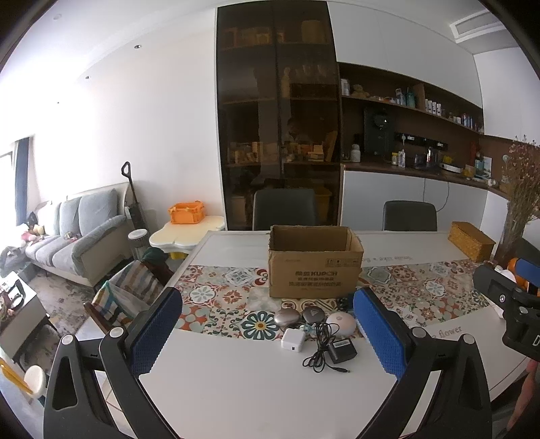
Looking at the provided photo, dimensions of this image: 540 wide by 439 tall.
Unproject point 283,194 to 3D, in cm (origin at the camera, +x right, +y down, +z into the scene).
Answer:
(9.3, -21.0, 122.3)

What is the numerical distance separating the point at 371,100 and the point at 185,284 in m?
1.632

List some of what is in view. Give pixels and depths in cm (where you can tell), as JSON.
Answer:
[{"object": "open cardboard box", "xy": [316, 262], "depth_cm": 47.1}, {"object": "white charger cube", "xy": [293, 340], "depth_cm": 38.2}, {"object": "silver oval case", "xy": [286, 317], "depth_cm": 44.6}, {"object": "dark round case", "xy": [313, 315], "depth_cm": 44.6}, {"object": "sofa", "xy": [74, 236]}]

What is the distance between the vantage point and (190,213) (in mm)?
1700

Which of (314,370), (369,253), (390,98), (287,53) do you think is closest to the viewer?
(314,370)

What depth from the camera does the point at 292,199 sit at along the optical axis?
4.005 ft

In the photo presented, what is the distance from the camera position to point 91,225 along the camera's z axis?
1.700 m

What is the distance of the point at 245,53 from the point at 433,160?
1658 millimetres

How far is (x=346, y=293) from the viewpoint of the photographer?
1.653 ft

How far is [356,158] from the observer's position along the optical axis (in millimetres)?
1400

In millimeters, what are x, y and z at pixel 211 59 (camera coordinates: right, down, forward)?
(-510, -1530, 1355)

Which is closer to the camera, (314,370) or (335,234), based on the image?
(314,370)

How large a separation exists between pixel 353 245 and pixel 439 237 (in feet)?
2.254

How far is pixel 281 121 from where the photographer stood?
1.275 meters

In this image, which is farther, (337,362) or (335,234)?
(335,234)

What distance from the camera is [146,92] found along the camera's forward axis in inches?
58.60

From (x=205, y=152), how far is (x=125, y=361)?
6.188 ft

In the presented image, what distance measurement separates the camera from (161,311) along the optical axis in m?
0.082
